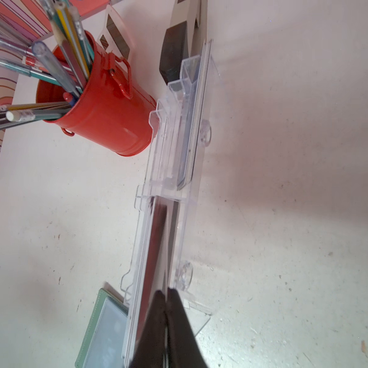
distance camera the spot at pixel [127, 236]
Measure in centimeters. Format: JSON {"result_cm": 26.7}
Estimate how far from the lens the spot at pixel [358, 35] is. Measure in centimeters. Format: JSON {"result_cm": 20.3}
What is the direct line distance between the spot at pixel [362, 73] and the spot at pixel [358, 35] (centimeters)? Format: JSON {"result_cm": 3.6}
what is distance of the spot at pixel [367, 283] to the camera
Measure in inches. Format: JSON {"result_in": 6.7}
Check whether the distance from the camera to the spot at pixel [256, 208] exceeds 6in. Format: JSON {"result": true}
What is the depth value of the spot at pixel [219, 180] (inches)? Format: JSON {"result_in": 9.1}
